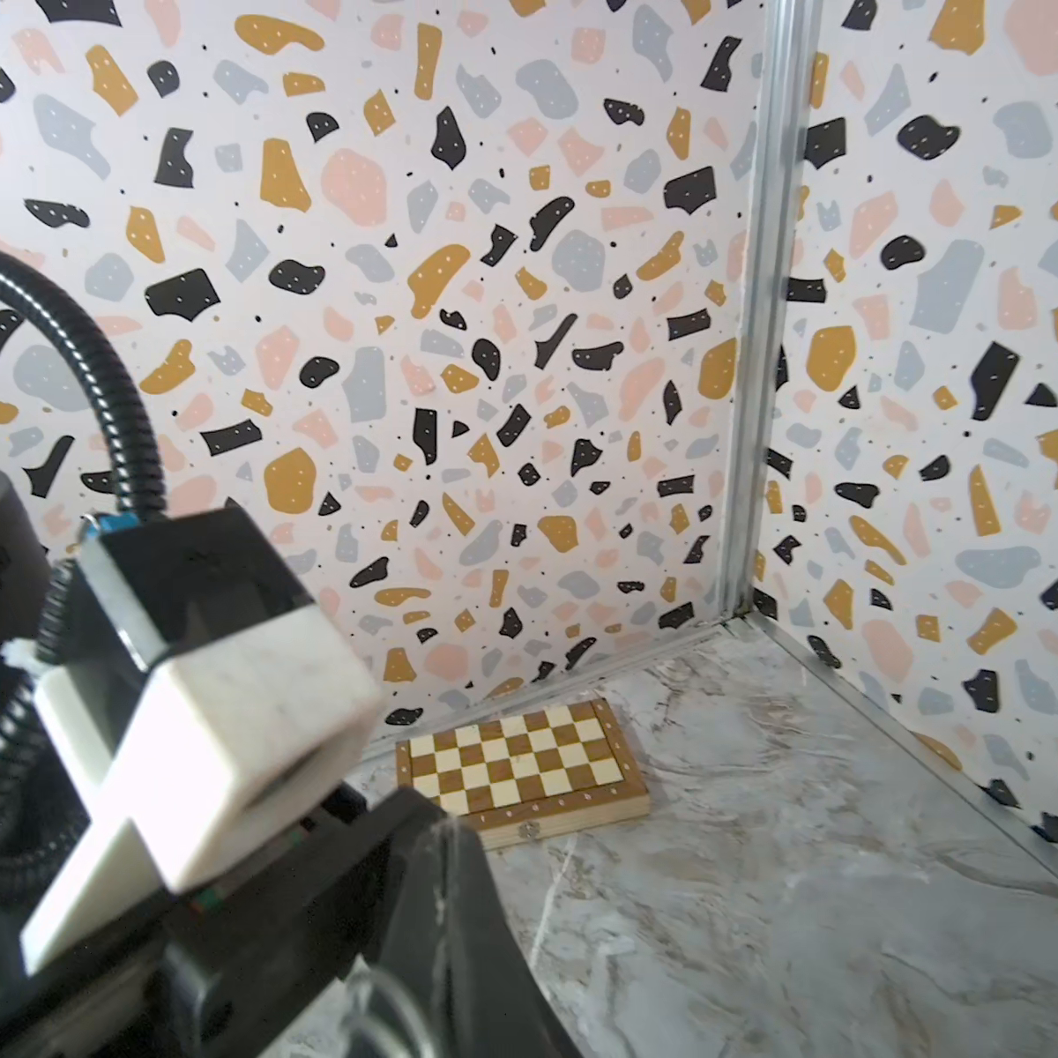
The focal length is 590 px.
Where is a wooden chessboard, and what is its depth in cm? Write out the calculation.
Position in the image: (540, 773)
Edges: (507, 717), (534, 839)
Size in pixels = √((534 - 507)² + (839 - 717)²) = 125 px
Actual size ≈ 12.0 cm
Distance from the camera = focal length × actual size / size in pixels = 590 × 12.0 / 125 = 56.6 cm
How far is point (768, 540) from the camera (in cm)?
75.9
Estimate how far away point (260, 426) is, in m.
0.582
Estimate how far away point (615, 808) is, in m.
0.561
